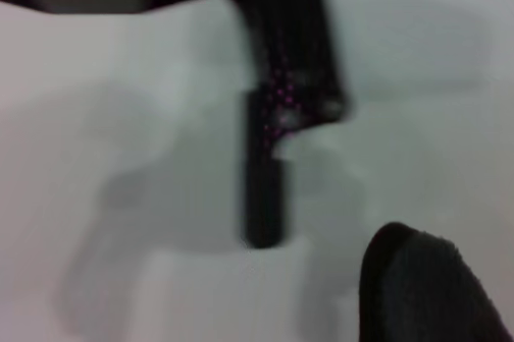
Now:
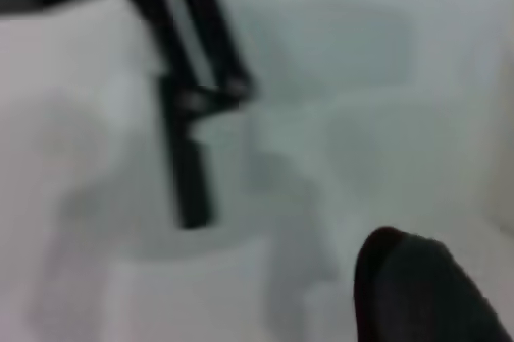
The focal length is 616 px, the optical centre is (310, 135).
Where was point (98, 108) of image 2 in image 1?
[149, 93]
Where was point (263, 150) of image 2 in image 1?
[314, 147]
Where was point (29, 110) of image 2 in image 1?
[80, 90]
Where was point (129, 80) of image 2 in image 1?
[181, 66]
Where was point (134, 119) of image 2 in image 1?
[185, 107]
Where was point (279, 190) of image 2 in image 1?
[329, 191]
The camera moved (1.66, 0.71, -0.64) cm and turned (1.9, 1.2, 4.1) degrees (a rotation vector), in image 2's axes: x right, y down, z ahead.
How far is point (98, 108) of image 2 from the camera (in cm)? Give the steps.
Match in image 1: (149, 93)
Lens distortion: small
With the camera's turn undone = (149, 93) rotated by (-1.9, -1.2, -4.1) degrees = (134, 125)
Disparity in x = 134 - 98 = 36 px
Pixels from centre = 134 - 310 = -176 px
Depth = (focal length * move right - pixels from centre * move ahead) / disparity = (616 * 1.66 - (-176) * (-0.64)) / 36 = (1022.56 - 112.64) / 36 = 909.92 / 36 = 25.3 cm
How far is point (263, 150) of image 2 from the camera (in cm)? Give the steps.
Match in image 1: (314, 147)
Lens distortion: small
With the camera's turn undone = (314, 147) rotated by (-1.9, -1.2, -4.1) degrees = (303, 168)
Disparity in x = 303 - 263 = 40 px
Pixels from centre = 303 - 310 = -7 px
Depth = (focal length * move right - pixels from centre * move ahead) / disparity = (616 * 1.66 - (-7) * (-0.64)) / 40 = (1022.56 - 4.48) / 40 = 1018.08 / 40 = 25.5 cm
